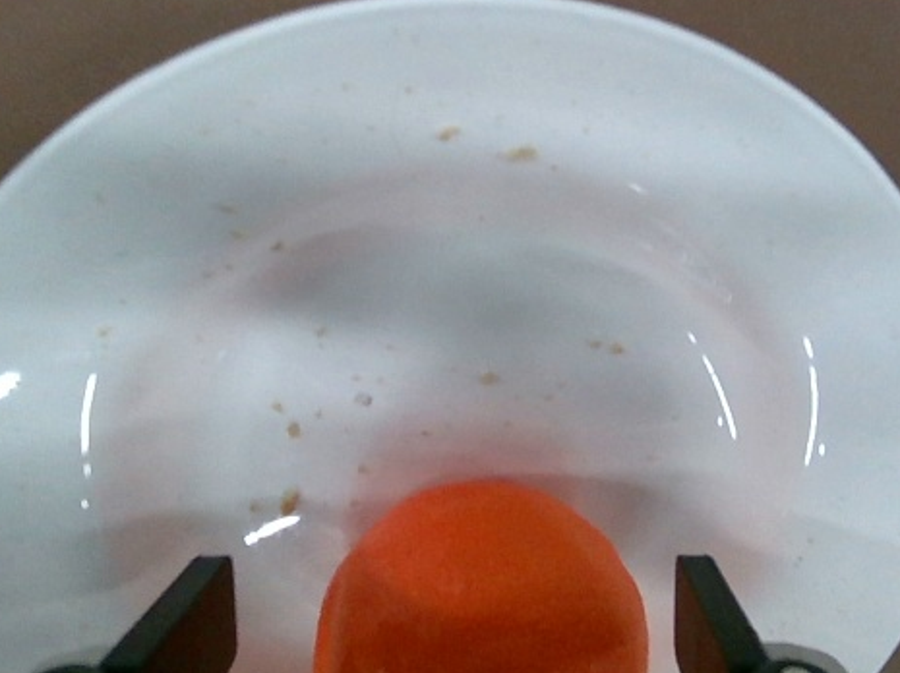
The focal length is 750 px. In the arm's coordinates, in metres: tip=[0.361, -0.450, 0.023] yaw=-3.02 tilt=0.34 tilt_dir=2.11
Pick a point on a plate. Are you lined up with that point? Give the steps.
Plate: pixel (53, 302)
Where the gripper would land: (456, 571)
Gap right in the image ≈ -0.072 m
Gap up in the image ≈ 0.066 m
Image right, in the arm's axes = (cos(yaw), sin(yaw)) = (cos(-3.02), sin(-3.02)) = (-0.993, -0.121)
Image up, in the arm's axes = (-sin(yaw), cos(yaw)) = (0.121, -0.993)
Move = gap right × image right + gap up × image up = -0.072 × (-0.993, -0.121) + 0.066 × (0.121, -0.993) = (0.079, -0.057) m
Goal = tip + move = (0.361, -0.450) + (0.079, -0.057) = (0.440, -0.507) m
Length of the move = √(0.079² + (-0.057)²) = 0.097 m
Lined up (within 0.02 m)? 0.097 ≥ 0.02, so no
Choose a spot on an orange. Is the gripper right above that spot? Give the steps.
Orange: pixel (480, 615)
Where the gripper would land: (456, 571)
Gap right in the image ≈ 0.002 m
Gap up in the image ≈ 0.010 m, after correcting for the viewing angle (in raw pixels, the point is below the landing spot)
Image right, in the arm's axes = (cos(yaw), sin(yaw)) = (cos(-3.02), sin(-3.02)) = (-0.993, -0.121)
Image up, in the arm's axes = (-sin(yaw), cos(yaw)) = (0.121, -0.993)
Move = gap right × image right + gap up × image up = 0.002 × (-0.993, -0.121) + 0.010 × (0.121, -0.993) = (-0.001, -0.010) m
Goal = tip + move = (0.361, -0.450) + (-0.001, -0.010) = (0.360, -0.460) m
Length of the move = √((-0.001)² + (-0.010)²) = 0.010 m
Lined up (within 0.02 m)? 0.010 < 0.02, so yes
